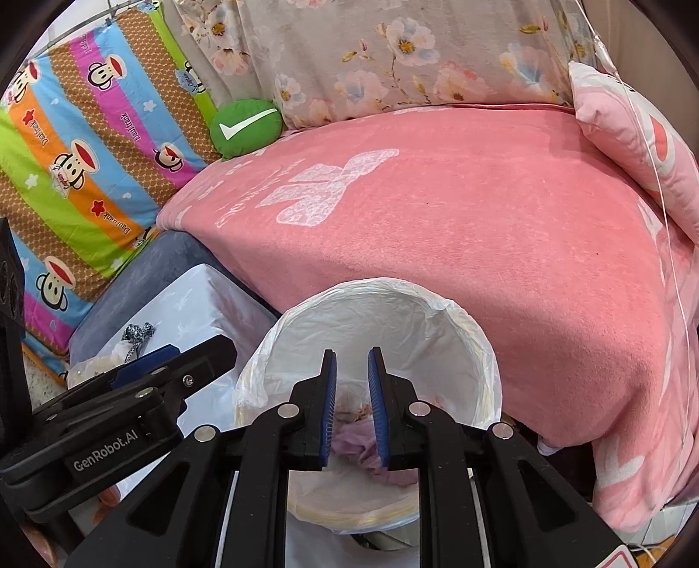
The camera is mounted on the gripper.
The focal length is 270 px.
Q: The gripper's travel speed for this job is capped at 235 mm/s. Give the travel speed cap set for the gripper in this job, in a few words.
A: 235 mm/s
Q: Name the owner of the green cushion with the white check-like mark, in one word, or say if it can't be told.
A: Unknown
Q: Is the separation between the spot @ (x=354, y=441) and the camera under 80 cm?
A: Yes
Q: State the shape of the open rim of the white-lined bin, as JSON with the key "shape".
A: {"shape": "round"}
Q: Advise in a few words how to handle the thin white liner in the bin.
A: Grip gently to avoid tearing
